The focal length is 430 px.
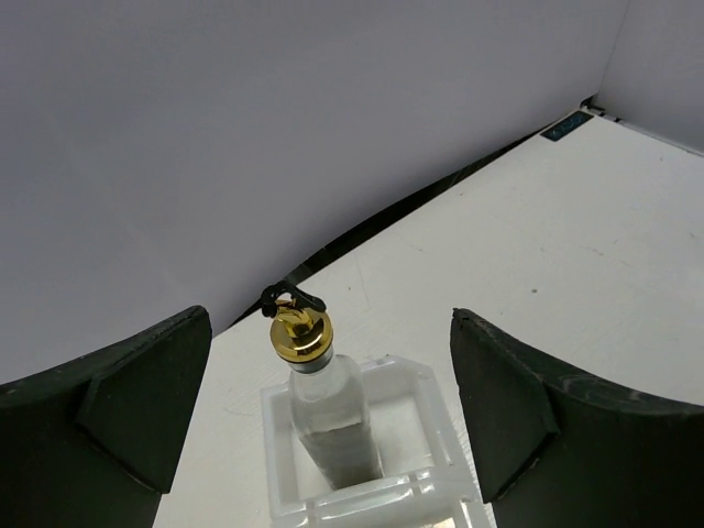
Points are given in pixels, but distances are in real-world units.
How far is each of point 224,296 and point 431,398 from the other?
306 millimetres

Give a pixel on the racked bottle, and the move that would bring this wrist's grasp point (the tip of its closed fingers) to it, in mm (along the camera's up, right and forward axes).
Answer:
(329, 424), offset (-93, -5, 155)

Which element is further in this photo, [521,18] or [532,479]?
[521,18]

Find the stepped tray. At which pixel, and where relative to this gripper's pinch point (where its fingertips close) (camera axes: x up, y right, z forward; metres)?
(432, 424), offset (-0.136, 0.093, 0.273)

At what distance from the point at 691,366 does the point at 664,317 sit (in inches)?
2.48

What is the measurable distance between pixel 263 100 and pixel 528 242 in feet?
1.30

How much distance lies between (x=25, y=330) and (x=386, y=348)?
388 mm

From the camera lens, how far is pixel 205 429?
49.4cm

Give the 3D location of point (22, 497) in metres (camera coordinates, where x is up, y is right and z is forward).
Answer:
(-0.036, -0.050, 0.066)

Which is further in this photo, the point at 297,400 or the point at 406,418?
the point at 406,418

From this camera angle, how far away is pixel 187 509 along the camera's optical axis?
17.37 inches

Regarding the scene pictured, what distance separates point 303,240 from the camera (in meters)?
0.62

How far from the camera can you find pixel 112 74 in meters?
0.36

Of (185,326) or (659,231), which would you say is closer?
(185,326)

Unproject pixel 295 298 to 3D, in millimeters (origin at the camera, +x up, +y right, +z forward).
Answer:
(-16, -25, 222)

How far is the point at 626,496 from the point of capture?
0.06 metres

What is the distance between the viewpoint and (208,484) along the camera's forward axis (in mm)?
454

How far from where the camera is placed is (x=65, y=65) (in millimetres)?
340

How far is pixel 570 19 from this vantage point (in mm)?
645
